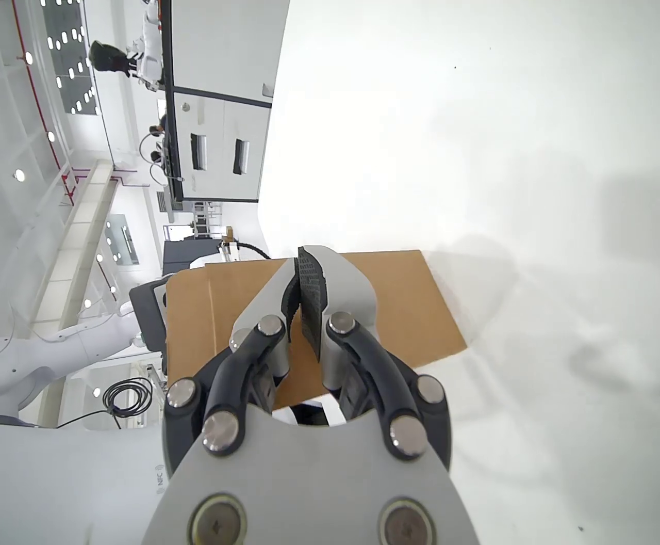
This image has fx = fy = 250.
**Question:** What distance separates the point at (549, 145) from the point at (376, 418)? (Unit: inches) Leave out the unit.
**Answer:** 6.0

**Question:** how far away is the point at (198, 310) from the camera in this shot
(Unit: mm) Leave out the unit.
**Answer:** 128

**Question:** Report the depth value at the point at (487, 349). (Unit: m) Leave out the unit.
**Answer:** 0.155

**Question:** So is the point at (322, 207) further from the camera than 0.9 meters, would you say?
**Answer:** no

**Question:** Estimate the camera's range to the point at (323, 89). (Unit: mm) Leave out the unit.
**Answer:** 325

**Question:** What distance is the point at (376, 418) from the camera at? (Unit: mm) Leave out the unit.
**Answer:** 61

